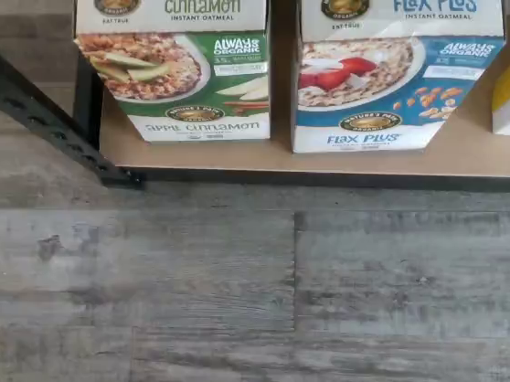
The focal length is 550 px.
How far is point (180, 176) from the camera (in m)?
0.598
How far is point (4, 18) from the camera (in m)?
0.674
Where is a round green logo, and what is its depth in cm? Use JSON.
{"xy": [365, 121], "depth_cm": 45.3}
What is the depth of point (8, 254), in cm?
63.6
